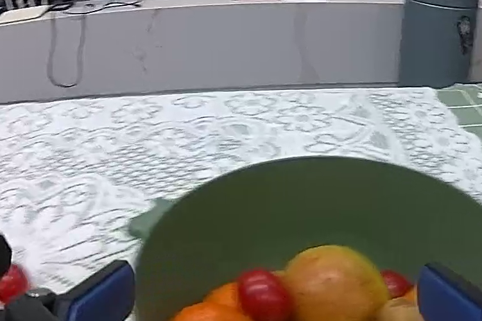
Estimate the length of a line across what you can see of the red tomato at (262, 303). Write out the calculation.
Real span ≈ 2.4 cm
Opposite edges: (245, 312), (288, 290)
Span in pixels = sqrt((288 - 245)^2 + (312 - 290)^2) = 48 px
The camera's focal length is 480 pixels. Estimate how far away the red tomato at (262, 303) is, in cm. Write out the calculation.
Distance = focal length * real span / span in pixels = 480 * 2.4 / 48 = 24.0 cm
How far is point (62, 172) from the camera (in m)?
0.441
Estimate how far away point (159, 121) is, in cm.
53.7
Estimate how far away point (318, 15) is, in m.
1.577
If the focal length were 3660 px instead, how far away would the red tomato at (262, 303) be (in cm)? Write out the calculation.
Distance = focal length * real span / span in pixels = 3660 * 2.4 / 48 = 183.0 cm
